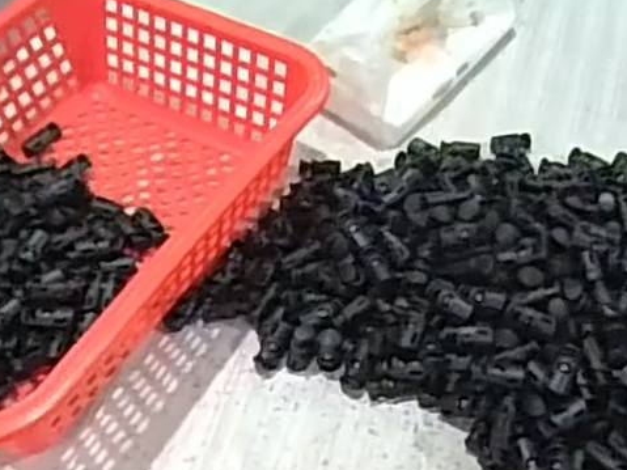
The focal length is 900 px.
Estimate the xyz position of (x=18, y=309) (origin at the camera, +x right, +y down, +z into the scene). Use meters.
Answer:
(-0.156, 0.039, 0.492)

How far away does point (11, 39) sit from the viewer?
57.2 cm

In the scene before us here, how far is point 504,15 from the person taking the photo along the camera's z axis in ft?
2.17

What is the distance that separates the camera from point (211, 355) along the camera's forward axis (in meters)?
0.50

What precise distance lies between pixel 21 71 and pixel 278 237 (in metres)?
0.20

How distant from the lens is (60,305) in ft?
1.62

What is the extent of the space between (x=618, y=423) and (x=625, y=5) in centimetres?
38.7

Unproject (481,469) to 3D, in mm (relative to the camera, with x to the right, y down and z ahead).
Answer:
(85, 117, 451)

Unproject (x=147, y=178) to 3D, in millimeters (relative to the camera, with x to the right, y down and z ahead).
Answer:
(-105, -36, 580)

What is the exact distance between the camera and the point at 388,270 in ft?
1.63

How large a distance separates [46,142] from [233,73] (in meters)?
0.13

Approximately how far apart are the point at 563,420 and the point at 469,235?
112mm

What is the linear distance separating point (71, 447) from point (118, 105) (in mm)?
246

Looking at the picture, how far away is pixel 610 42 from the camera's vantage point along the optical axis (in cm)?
66.0

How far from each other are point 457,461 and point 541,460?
0.04 meters

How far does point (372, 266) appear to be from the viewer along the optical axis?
19.77 inches

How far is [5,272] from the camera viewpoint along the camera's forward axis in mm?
507

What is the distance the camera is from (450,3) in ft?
2.09
